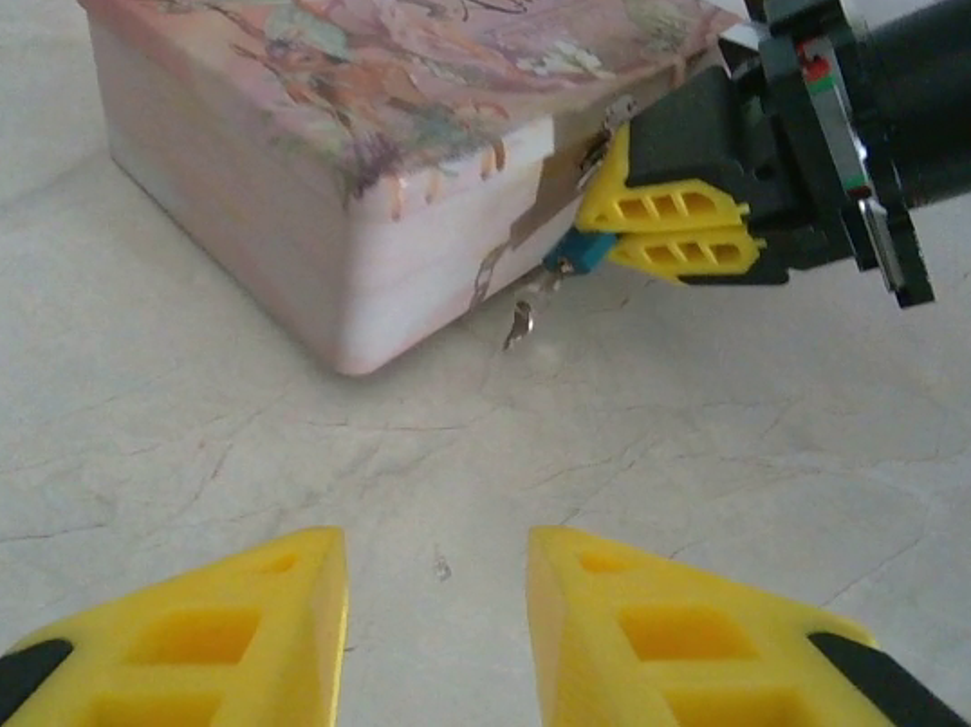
Question: If you want to line up with the padlock at pixel (x=585, y=257), is it a left or a right move?
Answer: Right, that's it.

Question: What distance separates the padlock at pixel (x=585, y=257) from the camera?
Answer: Depth: 0.255 m.

